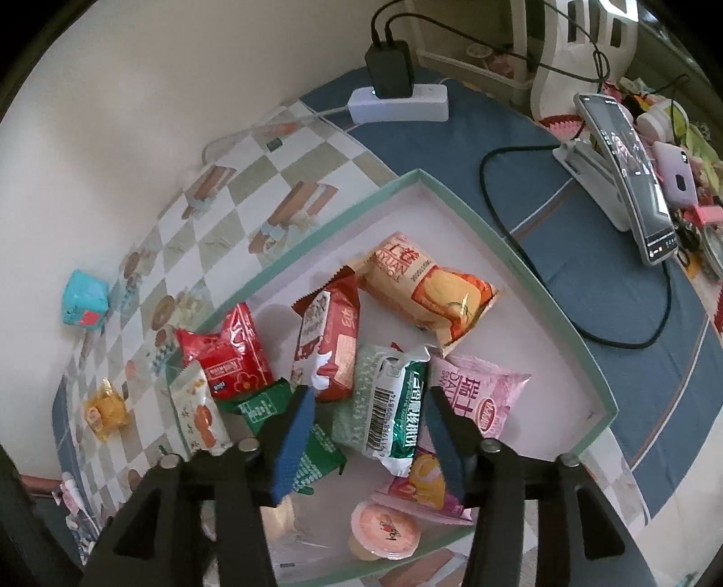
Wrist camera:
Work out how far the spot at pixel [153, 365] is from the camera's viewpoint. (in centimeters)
26.0 centimetres
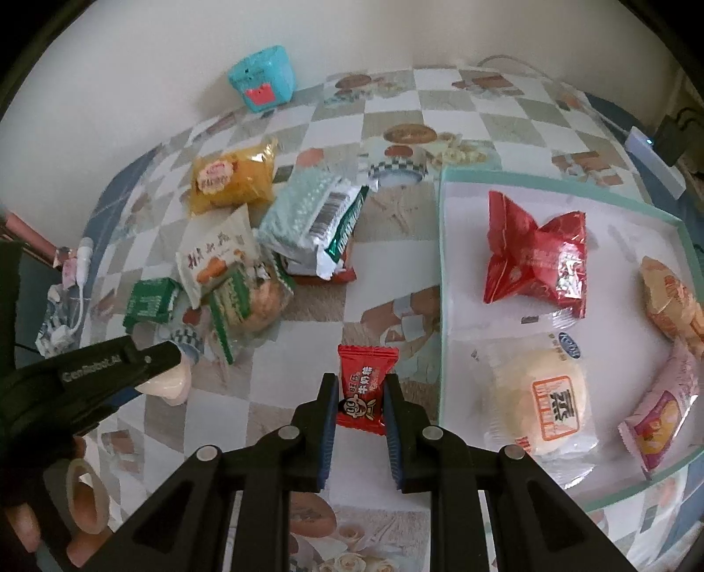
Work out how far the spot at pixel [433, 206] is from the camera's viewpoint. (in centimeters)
19.7 centimetres
